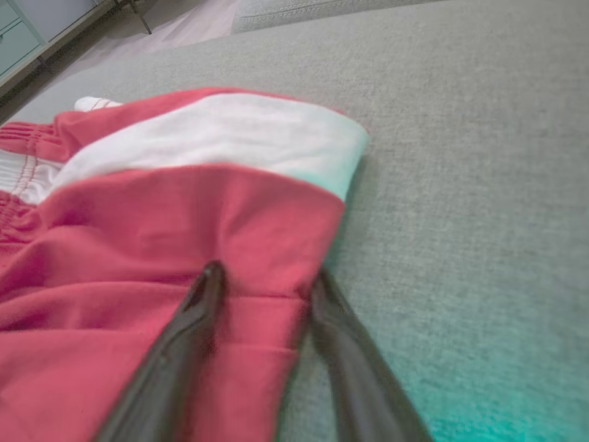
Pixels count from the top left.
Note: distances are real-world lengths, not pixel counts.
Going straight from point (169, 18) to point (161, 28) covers 15 centimetres.
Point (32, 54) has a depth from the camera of 161 centimetres.
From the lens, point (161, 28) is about 172 centimetres away.
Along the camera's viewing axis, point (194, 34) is 149 centimetres out.
